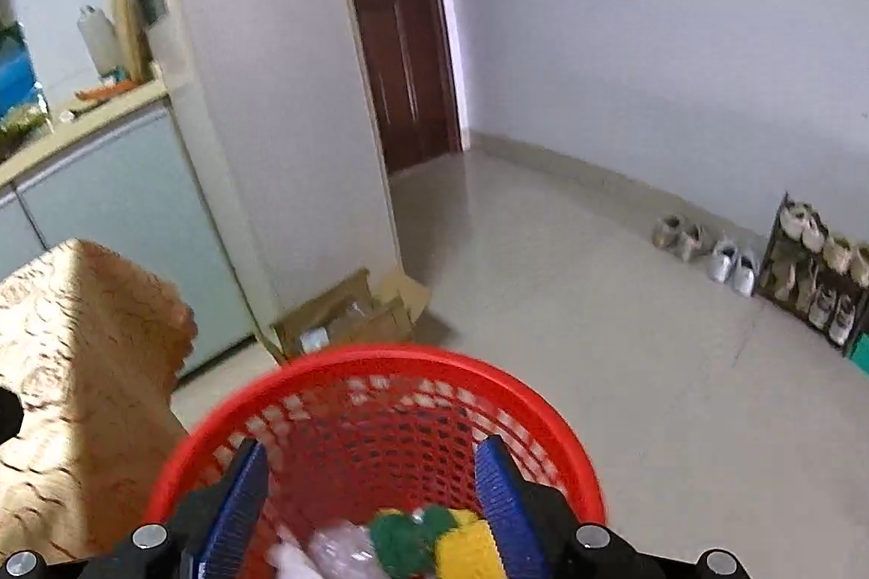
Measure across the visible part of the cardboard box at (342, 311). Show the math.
Physical size ≈ 32.7 cm
Opposite edges: (276, 321), (429, 298)
Apparent size = √((429 − 276)² + (321 − 298)²) = 155 px
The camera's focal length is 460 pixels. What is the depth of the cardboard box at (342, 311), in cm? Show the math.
Depth = focal length × physical size / apparent size = 460 × 32.7 / 155 = 97.0 cm
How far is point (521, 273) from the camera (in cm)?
135.6
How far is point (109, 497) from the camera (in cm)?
23.2
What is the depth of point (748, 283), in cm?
106.1
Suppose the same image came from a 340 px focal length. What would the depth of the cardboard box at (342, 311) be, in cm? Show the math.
Depth = focal length × physical size / apparent size = 340 × 32.7 / 155 = 71.7 cm
